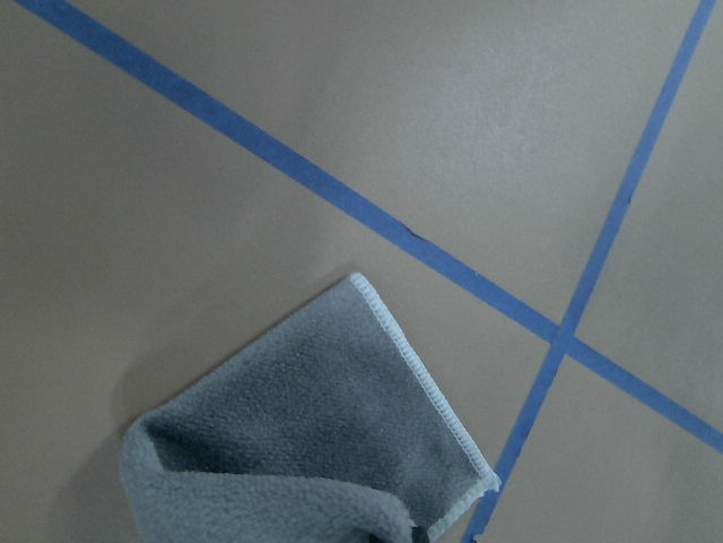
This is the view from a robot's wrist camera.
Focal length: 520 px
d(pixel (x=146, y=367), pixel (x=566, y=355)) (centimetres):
19.5
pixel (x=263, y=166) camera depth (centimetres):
21.1
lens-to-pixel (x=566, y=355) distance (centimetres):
26.3
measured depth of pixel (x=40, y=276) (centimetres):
18.6
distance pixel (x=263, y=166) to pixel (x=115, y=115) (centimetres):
5.6
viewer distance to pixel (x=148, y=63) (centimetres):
19.6
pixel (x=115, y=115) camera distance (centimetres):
19.2
